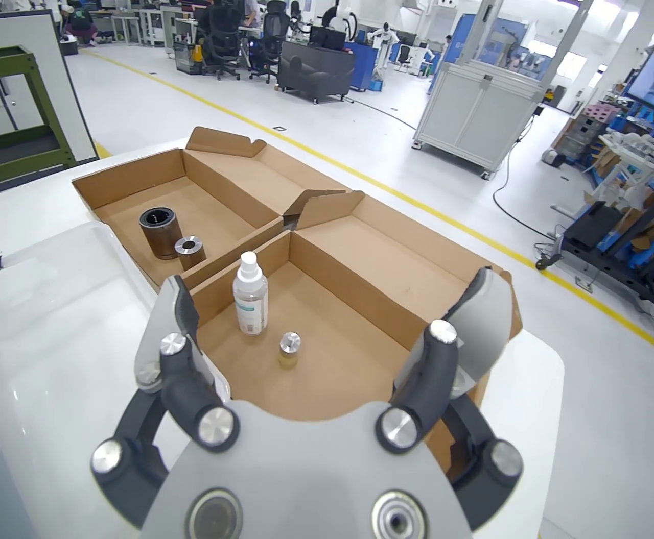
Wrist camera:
pixel (323, 337) depth (from camera)	1 ft
pixel (199, 279) camera range	1 ft
nearer of pixel (311, 16) and pixel (449, 169)	pixel (449, 169)
d_depth(pixel (538, 139), pixel (235, 122))	4 ft
pixel (530, 148) z-depth	11 ft
